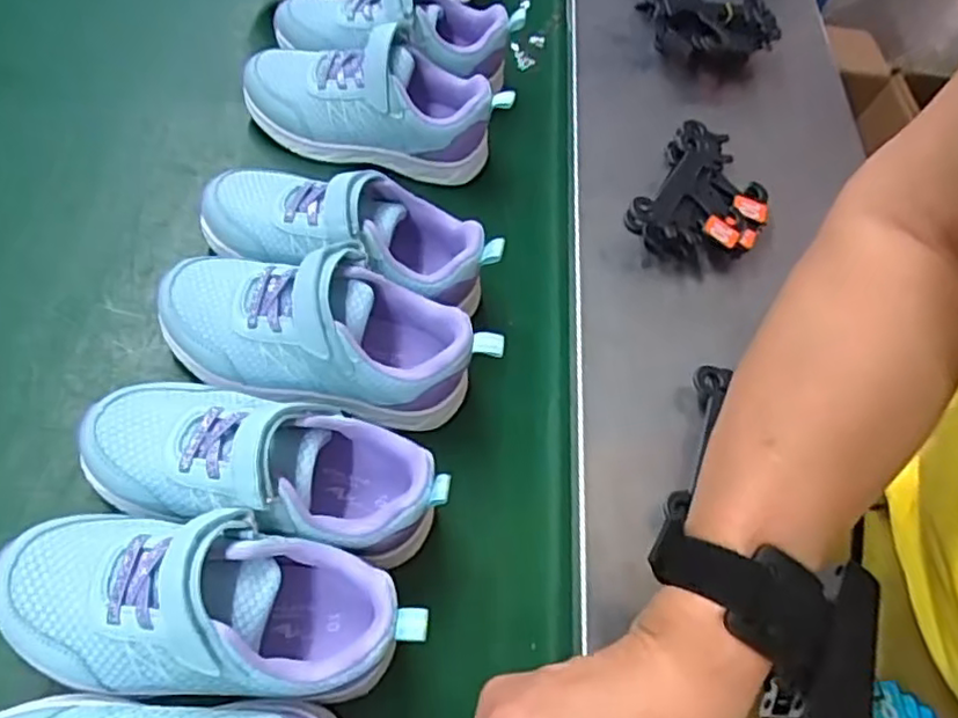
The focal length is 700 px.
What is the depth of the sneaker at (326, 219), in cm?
43.5
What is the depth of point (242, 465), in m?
0.323
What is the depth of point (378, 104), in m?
0.481
